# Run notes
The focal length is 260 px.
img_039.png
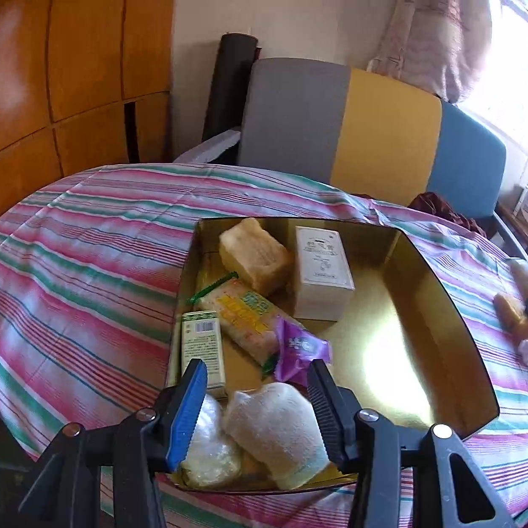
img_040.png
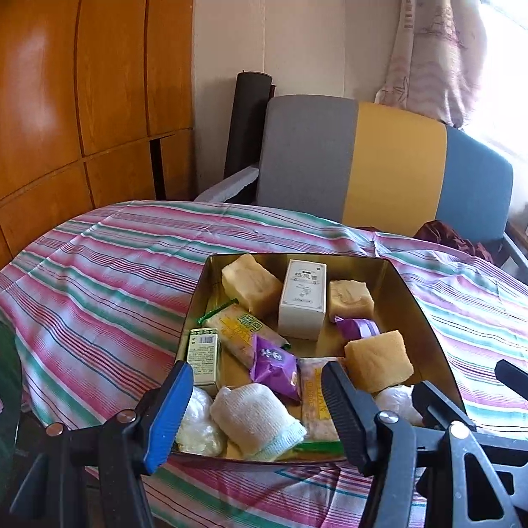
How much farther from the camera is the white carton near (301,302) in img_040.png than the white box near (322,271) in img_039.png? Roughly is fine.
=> 5 centimetres
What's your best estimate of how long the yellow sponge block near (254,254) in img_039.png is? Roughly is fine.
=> 9 centimetres
